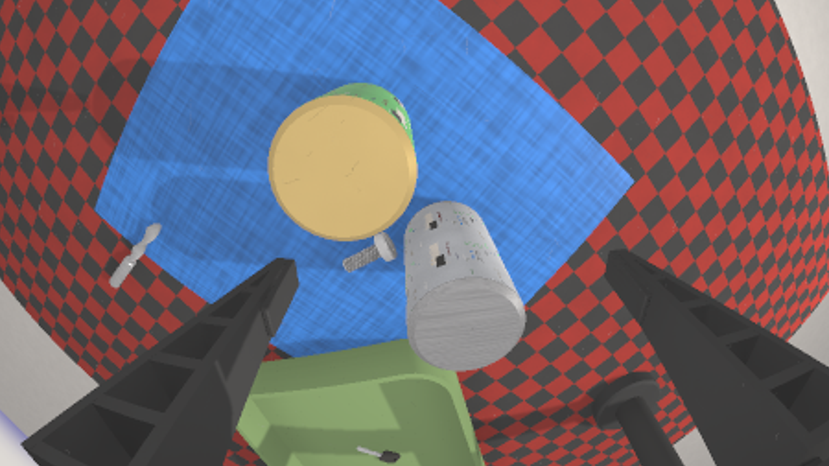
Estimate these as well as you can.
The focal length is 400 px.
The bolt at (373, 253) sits 0.184 m from the gripper's fingertips.
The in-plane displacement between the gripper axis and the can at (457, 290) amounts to 0.007 m to the right and 0.045 m down.
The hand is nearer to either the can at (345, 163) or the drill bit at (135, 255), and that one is the can.
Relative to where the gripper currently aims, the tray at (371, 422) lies 0.064 m to the left and 0.304 m down.
